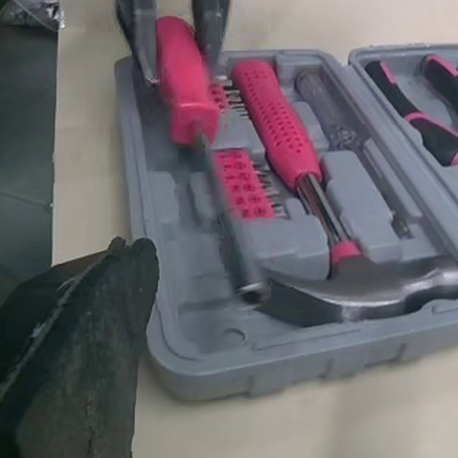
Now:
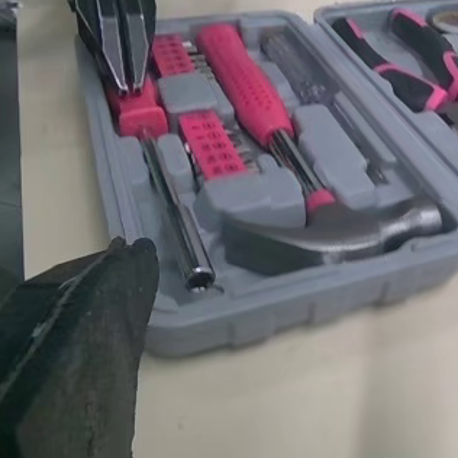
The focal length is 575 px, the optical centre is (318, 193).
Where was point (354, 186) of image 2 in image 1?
[378, 239]
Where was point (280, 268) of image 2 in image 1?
[301, 321]
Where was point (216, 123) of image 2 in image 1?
[247, 164]
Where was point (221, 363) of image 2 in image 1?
[237, 410]
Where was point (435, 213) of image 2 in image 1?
[457, 275]
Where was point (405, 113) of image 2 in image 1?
[432, 166]
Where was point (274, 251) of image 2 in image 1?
[296, 302]
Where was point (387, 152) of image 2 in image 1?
[413, 206]
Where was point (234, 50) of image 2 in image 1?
[268, 86]
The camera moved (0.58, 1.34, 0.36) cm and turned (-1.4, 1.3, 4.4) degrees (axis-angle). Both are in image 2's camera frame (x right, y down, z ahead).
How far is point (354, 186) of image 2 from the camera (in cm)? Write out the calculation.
Match in image 1: (378, 239)
Lens distortion: small
Without the rotation = (378, 239) rotated by (1.4, -1.3, -4.4) degrees = (368, 221)
Shift in y = 221 - 186 = 35 px
Pixels from centre = 221 - 193 = 28 px
Depth = (focal length · move down - pixels from centre · move ahead) / shift = (575 · 1.34 - 28 · 0.36) / 35 = (770.5 - 10.08) / 35 = 760.42 / 35 = 21.7 cm
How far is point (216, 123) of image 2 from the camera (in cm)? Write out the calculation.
Match in image 1: (247, 164)
Lens distortion: small
Without the rotation = (247, 164) rotated by (1.4, -1.3, -4.4) degrees = (231, 156)
Shift in y = 156 - 123 = 33 px
Pixels from centre = 156 - 193 = -37 px
Depth = (focal length · move down - pixels from centre · move ahead) / shift = (575 · 1.34 - (-37) · 0.36) / 33 = (770.5 - (-13.32)) / 33 = 783.82 / 33 = 23.8 cm
